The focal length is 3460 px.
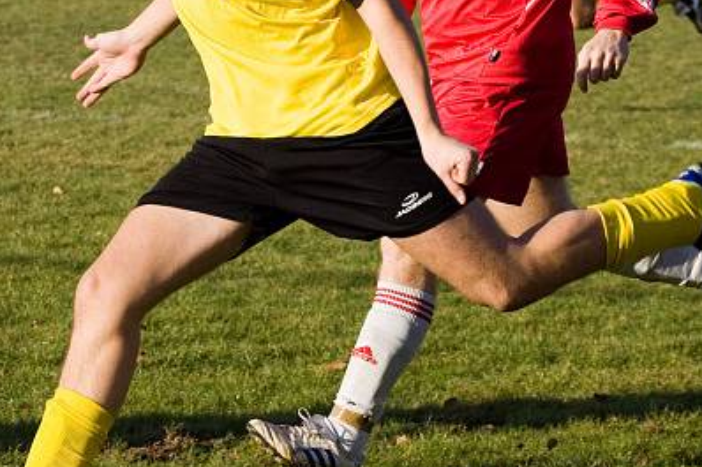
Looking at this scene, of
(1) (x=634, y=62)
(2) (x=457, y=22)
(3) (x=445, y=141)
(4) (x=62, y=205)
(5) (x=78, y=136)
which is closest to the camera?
(3) (x=445, y=141)

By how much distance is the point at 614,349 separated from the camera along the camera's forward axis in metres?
11.5

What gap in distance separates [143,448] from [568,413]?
1.41 meters

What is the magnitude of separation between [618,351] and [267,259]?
2.62m

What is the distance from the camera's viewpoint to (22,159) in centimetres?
1713

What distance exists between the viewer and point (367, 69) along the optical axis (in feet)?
26.4

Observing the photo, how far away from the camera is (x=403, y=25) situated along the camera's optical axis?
7.71 meters

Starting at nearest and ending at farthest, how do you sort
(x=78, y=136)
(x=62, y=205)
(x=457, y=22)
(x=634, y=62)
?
(x=457, y=22) → (x=62, y=205) → (x=78, y=136) → (x=634, y=62)

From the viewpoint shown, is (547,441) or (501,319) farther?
(501,319)

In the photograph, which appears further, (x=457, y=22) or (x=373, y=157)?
(x=457, y=22)

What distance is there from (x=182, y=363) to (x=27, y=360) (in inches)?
19.8

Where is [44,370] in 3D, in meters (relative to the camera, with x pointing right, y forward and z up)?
(-0.96, 10.93, -0.43)

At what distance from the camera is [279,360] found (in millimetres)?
11210

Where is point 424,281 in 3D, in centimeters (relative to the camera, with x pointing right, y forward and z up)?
(19, 912, -13)

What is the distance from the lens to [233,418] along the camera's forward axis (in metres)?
10.1

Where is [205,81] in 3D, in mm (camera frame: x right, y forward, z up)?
(-900, 21406, 938)

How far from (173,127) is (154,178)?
2355 millimetres

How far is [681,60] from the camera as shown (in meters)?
23.5

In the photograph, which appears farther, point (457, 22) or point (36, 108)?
point (36, 108)

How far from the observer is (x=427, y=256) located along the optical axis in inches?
326

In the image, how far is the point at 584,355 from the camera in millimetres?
11377

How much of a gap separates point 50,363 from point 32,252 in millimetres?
2782

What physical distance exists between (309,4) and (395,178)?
46cm
